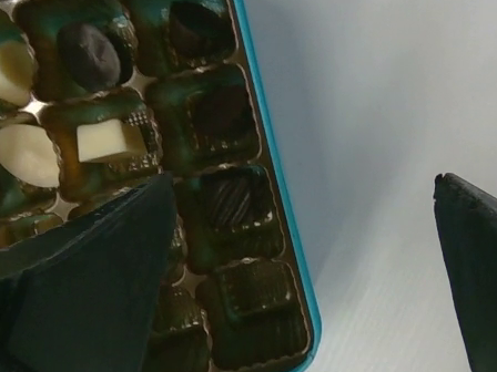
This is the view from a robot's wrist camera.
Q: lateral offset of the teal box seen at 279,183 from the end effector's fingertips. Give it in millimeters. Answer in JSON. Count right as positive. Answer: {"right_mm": -10}
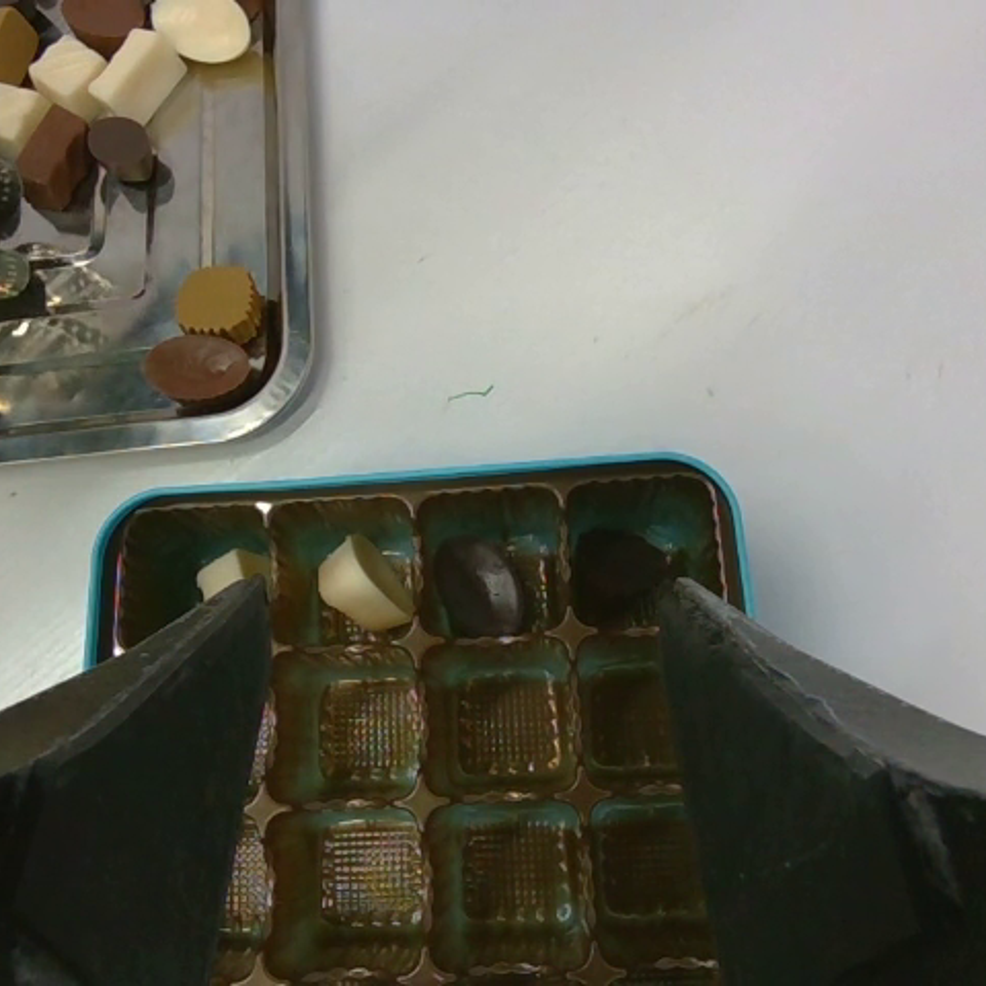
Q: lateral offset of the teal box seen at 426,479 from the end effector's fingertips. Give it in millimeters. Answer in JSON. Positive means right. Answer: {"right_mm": -11}
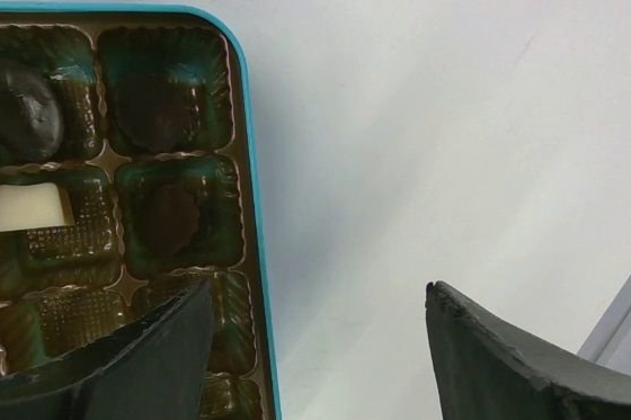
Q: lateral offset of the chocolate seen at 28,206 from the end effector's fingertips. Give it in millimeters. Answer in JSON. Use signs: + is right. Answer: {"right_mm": -99}
